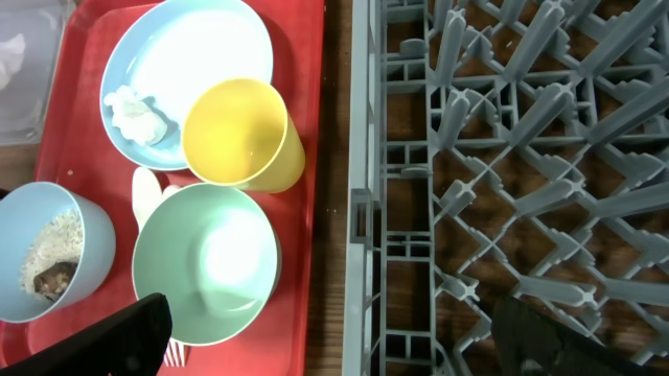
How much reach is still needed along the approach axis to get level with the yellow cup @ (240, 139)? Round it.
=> 20 cm
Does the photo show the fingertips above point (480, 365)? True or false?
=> true
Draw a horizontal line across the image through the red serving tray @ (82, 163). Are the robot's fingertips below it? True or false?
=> true
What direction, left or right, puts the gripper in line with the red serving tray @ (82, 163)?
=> left
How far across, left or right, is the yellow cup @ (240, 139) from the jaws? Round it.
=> left 7 cm
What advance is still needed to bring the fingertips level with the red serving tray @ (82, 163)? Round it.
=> 26 cm
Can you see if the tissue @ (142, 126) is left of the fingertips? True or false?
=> true
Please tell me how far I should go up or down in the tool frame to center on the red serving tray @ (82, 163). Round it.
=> down 5 cm
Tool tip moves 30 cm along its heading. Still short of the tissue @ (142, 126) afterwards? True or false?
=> false
